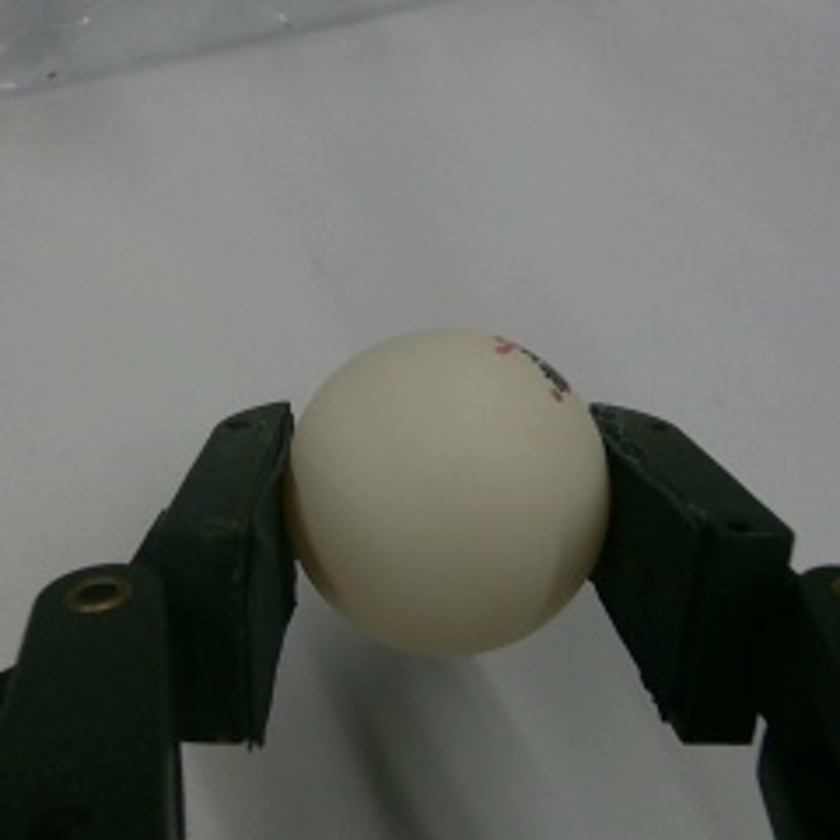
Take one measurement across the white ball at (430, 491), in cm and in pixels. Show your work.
True span ≈ 3.2 cm
Opposite edges: (288, 491), (607, 491)
Span in the image = 607 - 288 = 319 px
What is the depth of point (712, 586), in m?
0.06
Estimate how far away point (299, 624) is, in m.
0.13
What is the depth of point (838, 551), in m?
0.14
